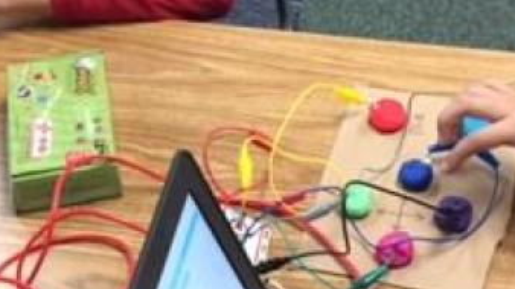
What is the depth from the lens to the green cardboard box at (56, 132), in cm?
113.0
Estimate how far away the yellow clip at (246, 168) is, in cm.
110.0
